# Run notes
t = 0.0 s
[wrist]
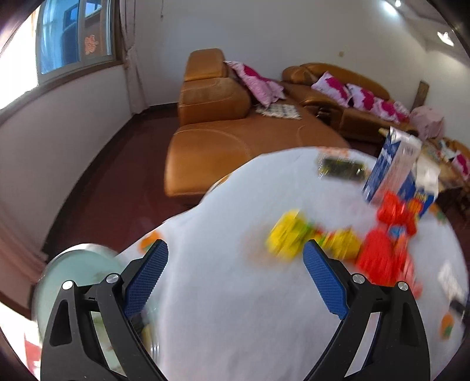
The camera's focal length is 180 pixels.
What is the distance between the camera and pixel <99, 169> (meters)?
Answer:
1.291
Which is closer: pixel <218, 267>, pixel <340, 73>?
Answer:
pixel <218, 267>
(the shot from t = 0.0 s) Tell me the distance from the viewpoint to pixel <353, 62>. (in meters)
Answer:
1.825
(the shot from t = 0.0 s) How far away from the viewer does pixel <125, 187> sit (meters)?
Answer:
1.168
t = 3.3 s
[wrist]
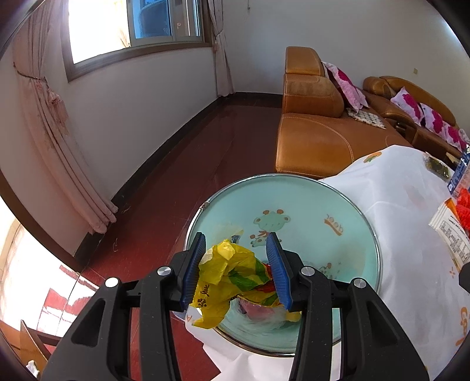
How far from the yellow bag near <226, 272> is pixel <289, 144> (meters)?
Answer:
0.769
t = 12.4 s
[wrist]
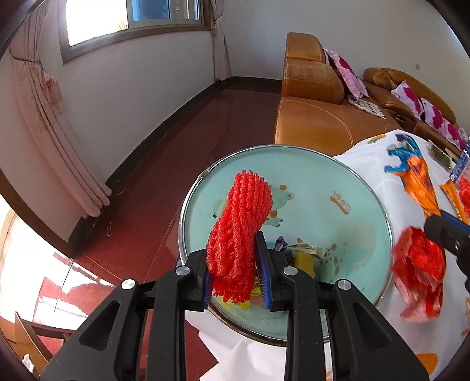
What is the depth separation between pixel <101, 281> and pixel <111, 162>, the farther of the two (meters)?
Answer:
0.303
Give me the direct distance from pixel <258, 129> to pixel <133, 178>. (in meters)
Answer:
1.023
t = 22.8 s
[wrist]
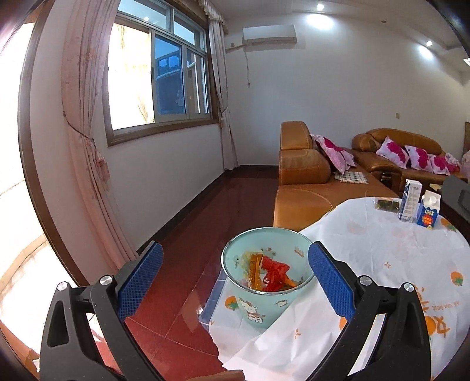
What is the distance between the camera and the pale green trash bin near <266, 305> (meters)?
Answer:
0.312
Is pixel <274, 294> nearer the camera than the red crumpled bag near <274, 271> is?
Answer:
yes
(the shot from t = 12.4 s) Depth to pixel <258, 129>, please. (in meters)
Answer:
1.423
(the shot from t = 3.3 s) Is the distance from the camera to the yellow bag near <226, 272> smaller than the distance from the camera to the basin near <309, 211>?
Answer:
yes
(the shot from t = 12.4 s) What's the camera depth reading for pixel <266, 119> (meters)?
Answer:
1.552
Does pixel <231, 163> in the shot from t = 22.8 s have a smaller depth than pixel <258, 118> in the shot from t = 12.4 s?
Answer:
no
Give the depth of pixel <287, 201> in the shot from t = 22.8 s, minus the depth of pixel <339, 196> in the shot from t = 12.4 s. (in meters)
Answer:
0.875
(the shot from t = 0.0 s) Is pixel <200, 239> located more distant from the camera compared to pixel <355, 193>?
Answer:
no
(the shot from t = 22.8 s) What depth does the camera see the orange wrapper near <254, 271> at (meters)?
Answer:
0.418
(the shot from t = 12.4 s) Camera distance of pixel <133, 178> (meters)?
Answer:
1.050
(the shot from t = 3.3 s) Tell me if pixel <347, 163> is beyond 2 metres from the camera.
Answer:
no
